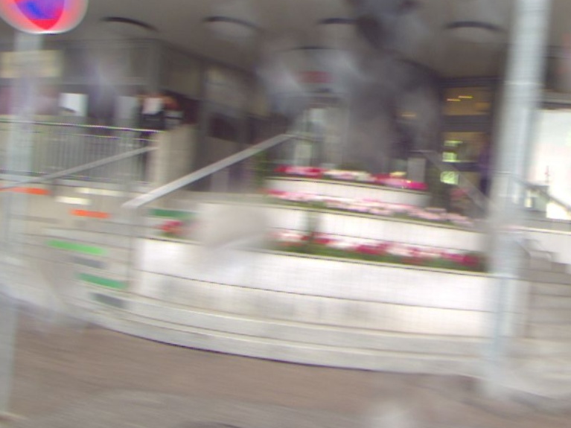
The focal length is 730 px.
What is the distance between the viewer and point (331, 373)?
754 cm

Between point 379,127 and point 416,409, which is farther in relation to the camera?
point 379,127

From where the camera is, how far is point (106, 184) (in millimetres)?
16920

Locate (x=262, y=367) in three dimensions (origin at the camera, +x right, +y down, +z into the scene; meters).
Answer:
(-0.22, 1.51, 7.57)

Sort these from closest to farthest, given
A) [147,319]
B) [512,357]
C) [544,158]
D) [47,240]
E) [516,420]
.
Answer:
[516,420], [512,357], [147,319], [544,158], [47,240]

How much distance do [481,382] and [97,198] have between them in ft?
28.7

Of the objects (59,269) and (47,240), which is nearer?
(59,269)

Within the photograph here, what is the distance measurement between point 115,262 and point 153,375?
4.43 metres

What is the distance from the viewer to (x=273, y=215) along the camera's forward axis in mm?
9470

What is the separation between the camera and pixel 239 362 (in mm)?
7740

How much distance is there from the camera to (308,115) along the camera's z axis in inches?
689

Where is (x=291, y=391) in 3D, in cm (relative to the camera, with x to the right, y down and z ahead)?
(6, 157, 675)

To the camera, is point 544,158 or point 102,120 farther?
point 544,158

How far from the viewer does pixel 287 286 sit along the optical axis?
8.49 m

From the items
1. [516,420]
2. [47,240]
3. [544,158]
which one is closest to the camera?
[516,420]

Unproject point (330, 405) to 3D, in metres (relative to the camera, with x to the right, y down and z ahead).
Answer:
(0.41, 1.66, 6.57)

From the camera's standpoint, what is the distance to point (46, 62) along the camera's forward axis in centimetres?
576

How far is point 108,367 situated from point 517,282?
4.77 metres

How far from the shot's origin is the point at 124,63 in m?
5.88

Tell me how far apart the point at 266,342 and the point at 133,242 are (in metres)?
4.40

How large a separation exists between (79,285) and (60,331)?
219 centimetres

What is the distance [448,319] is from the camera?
8423 mm

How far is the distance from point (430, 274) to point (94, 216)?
7.59 metres
